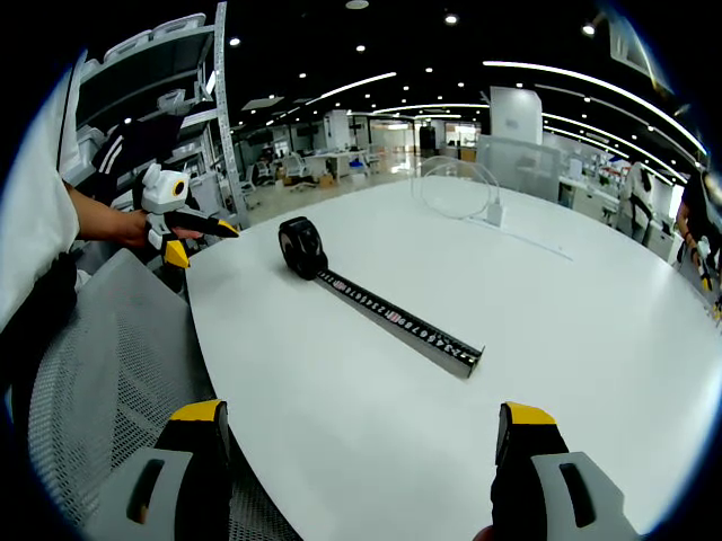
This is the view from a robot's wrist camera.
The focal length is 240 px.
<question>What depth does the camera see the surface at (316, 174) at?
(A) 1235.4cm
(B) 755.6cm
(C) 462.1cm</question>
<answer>C</answer>
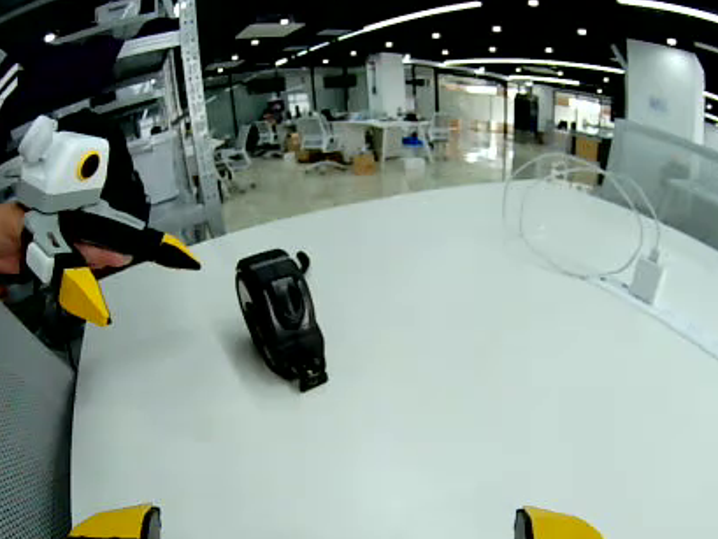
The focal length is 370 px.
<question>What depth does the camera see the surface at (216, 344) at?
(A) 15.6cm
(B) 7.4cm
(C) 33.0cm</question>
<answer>C</answer>
